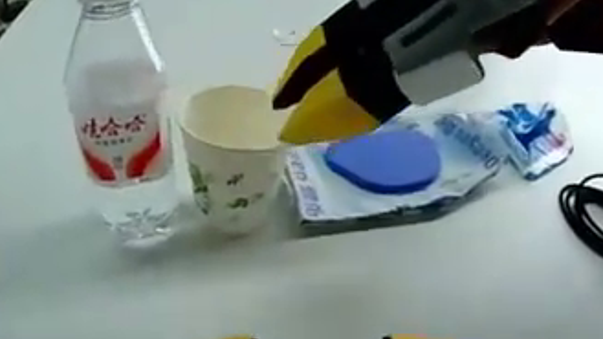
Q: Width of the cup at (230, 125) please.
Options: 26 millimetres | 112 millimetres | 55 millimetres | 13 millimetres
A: 55 millimetres
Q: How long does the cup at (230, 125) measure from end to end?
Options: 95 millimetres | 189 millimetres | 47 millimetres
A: 95 millimetres
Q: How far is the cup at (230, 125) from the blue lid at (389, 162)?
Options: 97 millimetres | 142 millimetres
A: 142 millimetres
